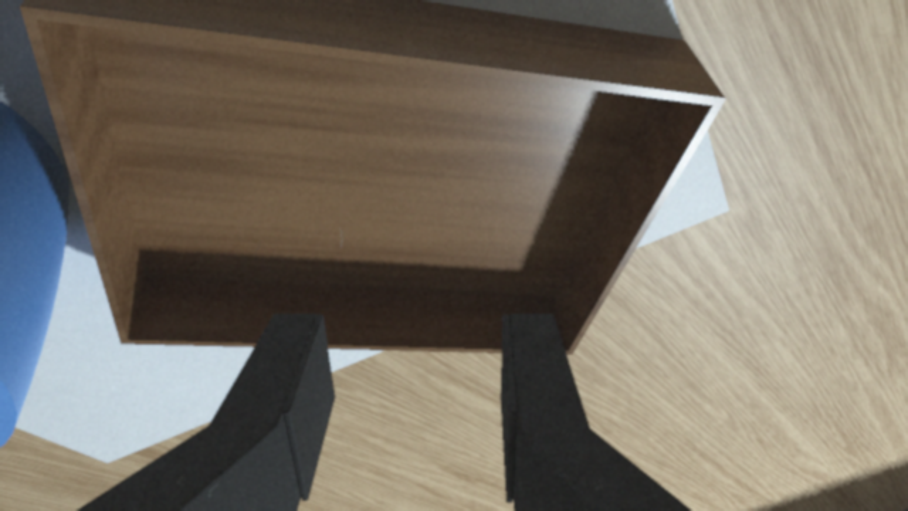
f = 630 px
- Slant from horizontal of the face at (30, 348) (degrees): 88°
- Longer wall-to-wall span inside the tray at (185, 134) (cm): 15 centimetres
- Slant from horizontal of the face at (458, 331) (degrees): 90°
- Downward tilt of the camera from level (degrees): 42°
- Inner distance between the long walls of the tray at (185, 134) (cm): 11 centimetres
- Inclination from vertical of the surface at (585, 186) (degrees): 90°
